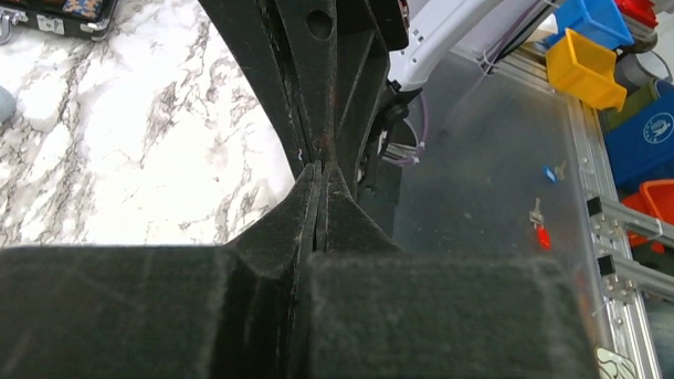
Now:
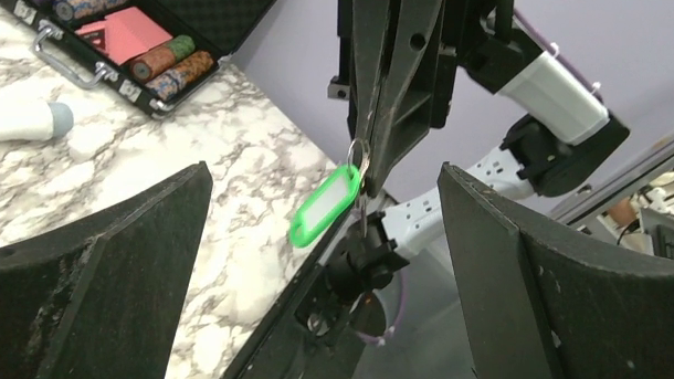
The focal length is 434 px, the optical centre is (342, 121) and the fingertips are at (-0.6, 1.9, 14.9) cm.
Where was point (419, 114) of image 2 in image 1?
[374, 55]
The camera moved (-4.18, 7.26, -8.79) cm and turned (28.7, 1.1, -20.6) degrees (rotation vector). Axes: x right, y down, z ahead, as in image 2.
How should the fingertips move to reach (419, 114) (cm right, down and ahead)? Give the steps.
Match in image 1: (374, 55)
Lens distortion: small
With the camera's turn undone = (374, 55) rotated by (-28.7, -1.1, 20.6) degrees = (349, 290)
Parallax in y = 290 - 114 = 176 px
Pixels from centre = 290 - 121 = 169 px
Depth = (focal length * move down - pixels from centre * move ahead) / parallax = (434 * 7.26 - 169 * (-8.79)) / 176 = (3150.84 - (-1485.51)) / 176 = 4636.35 / 176 = 26.3 cm
Right of the camera = (x - centre x) * depth / focal length = (419 - 342) * 26.3 / 434 = 4.7 cm
Down from the camera = (y - centre y) * depth / focal length = (114 - 121) * 26.3 / 434 = -0.4 cm
From the fingertips = (right, down, depth) - fingertips = (4.7, -0.4, 26.3) - (-0.6, 1.9, 14.9) = (5.3, -2.3, 11.4) cm
Between the fingers? no
